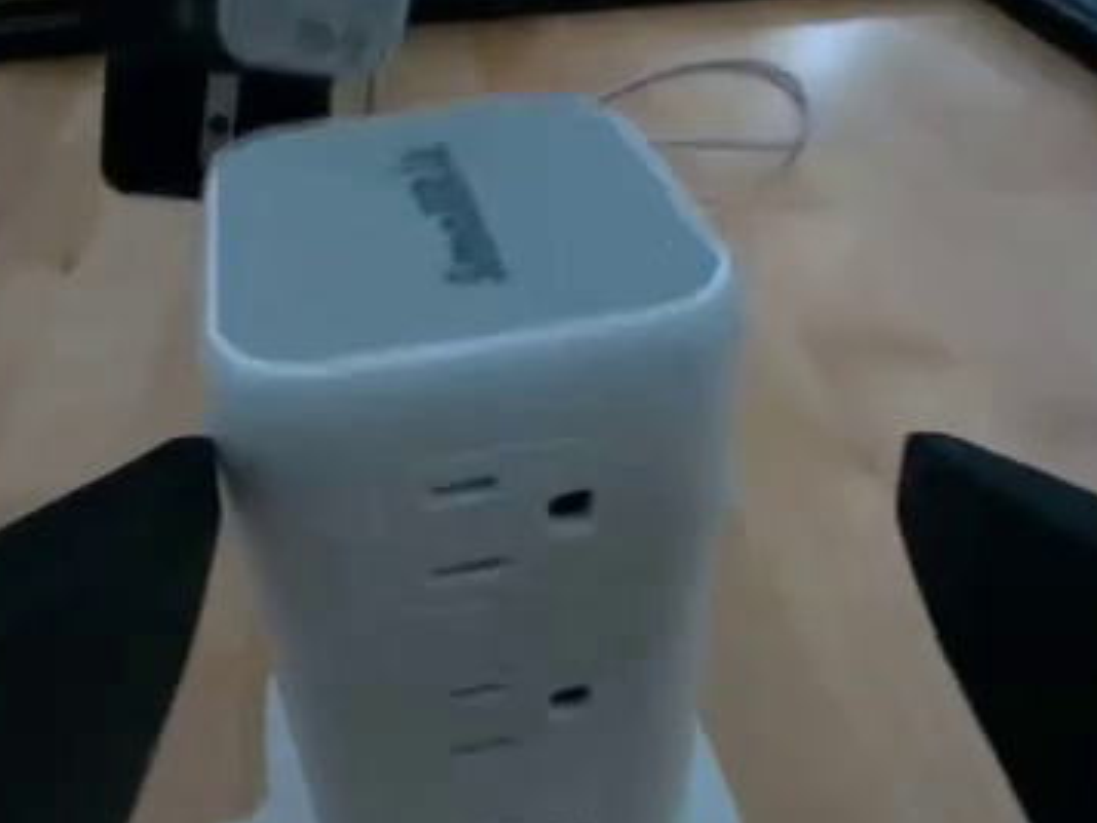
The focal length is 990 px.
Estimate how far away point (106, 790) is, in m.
0.08
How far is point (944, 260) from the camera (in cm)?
35.9
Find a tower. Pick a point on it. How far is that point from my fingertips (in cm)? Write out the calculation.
Where the fingertips would meet: pixel (557, 474), depth ≈ 10.9 cm
Tower: pixel (466, 368), depth ≈ 9.1 cm
Forward = object depth - fingertip depth = 9.1 - 10.9 = -1.8 cm
Right of the fingertips ≈ -1.0 cm
Down from the fingertips ≈ -1.3 cm
Straight-line distance = sqrt(forward^2 + right^2 + down^2) = sqrt((-1.8)^2 + (-1.0)^2 + (-1.3)^2) = 2.4 cm
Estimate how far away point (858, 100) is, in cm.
47.3
